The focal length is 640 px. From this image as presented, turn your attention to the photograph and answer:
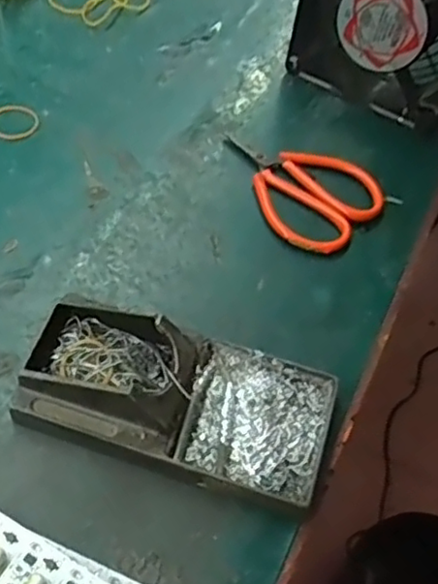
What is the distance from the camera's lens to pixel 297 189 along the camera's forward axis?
442 millimetres

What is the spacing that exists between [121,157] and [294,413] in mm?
219

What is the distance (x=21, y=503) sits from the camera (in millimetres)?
304

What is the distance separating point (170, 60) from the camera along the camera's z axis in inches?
20.47

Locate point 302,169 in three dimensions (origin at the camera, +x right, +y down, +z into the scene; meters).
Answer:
(0.056, -0.083, 0.458)

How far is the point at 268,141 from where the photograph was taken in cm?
47.5

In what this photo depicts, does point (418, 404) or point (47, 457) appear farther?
point (418, 404)

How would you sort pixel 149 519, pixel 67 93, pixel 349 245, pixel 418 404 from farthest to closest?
pixel 418 404
pixel 67 93
pixel 349 245
pixel 149 519

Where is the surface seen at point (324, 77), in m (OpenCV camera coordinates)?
(0.077, -0.157, 0.507)

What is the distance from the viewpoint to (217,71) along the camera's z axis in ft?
1.686

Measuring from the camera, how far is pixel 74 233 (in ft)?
1.331

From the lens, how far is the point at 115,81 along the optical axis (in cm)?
50.0

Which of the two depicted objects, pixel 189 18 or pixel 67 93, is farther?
pixel 189 18

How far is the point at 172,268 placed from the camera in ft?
1.310

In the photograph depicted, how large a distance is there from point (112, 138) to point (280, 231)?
5.46 inches

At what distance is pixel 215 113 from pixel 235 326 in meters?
0.185

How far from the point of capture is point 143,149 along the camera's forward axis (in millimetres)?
458

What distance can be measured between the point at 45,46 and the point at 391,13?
0.256m

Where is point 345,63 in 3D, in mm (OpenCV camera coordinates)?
(89, -161, 491)

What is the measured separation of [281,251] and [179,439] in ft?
0.489

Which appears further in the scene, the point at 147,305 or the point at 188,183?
the point at 188,183

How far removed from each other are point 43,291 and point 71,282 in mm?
17

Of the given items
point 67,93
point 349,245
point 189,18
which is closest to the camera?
point 349,245
